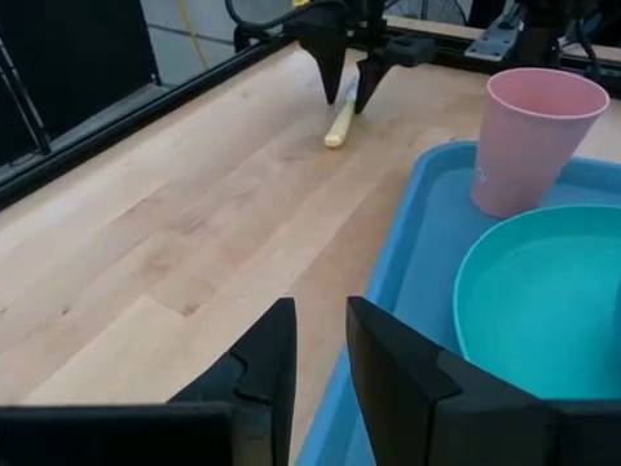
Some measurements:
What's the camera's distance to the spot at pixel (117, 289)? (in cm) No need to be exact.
32 centimeters
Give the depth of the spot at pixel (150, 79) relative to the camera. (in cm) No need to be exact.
278 centimeters
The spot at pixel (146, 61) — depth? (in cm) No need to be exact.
271 centimeters
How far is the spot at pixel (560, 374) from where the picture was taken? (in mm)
266 millimeters
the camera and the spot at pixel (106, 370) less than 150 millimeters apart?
No
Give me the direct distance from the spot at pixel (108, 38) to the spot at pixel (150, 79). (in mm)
444 millimeters
